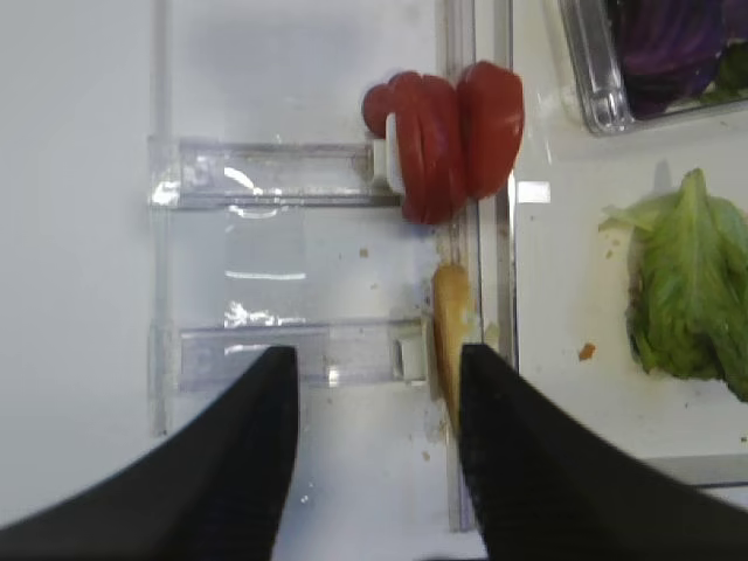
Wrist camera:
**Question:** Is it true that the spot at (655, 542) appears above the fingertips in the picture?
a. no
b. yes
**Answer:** a

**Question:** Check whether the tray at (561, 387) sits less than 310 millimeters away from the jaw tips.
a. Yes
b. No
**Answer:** a

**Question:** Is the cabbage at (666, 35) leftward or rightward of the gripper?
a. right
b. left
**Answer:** a

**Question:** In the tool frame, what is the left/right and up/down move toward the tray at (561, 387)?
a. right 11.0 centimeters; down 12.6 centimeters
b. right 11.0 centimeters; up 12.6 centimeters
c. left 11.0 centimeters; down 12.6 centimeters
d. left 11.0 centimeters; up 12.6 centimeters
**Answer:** a

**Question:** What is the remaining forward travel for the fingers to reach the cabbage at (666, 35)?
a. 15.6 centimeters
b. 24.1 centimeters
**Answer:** b

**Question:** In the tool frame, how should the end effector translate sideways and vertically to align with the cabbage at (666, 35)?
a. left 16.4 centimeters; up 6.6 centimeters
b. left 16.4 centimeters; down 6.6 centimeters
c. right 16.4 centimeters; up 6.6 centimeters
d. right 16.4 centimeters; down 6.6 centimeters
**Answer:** c

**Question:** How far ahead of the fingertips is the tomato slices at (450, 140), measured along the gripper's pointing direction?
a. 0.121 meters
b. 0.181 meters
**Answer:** b

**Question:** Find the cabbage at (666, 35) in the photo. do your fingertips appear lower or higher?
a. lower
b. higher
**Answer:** a

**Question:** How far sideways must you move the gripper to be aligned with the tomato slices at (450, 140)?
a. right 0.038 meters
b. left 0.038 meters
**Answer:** a

